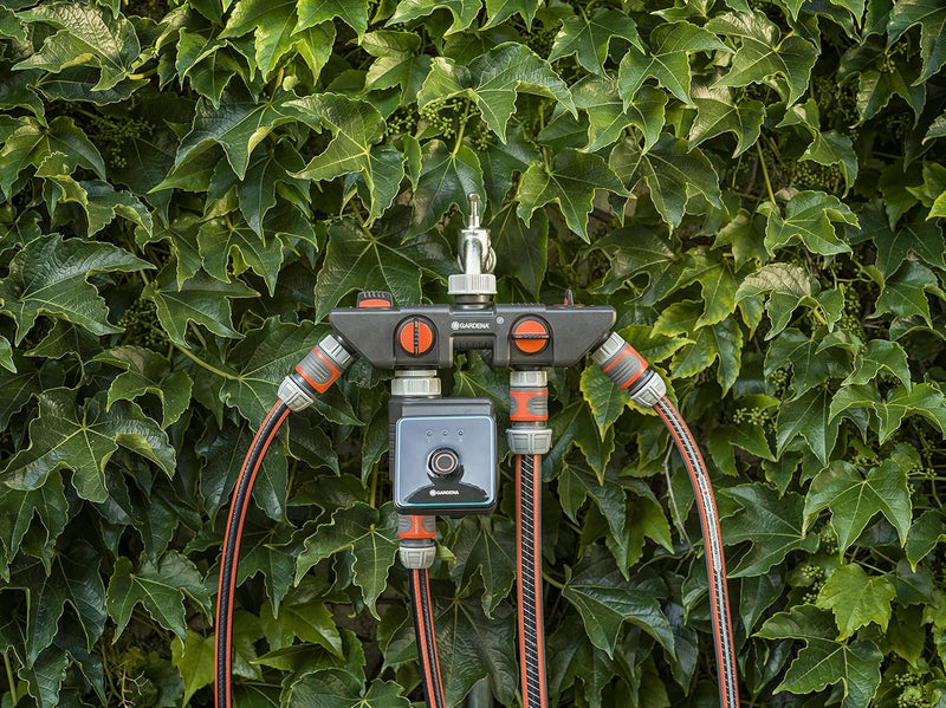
The length of the ivy leaf at pixel x=496, y=83 is about 12.4 cm.
At its longest, the quick-connect coupling at pixel x=529, y=413 measures roughly 6.5 cm.
At full length, the hose end piece at pixel x=315, y=374 measures close to 6.4 cm.
Between the hose end piece at pixel x=315, y=374 and the ivy leaf at pixel x=496, y=83, the distance is 33.7 cm.
The z-distance from the camera to the ivy leaf at pixel x=496, y=83 is 123.9 cm.
Edge to edge, the hose end piece at pixel x=315, y=374 spans 2.9 cm.
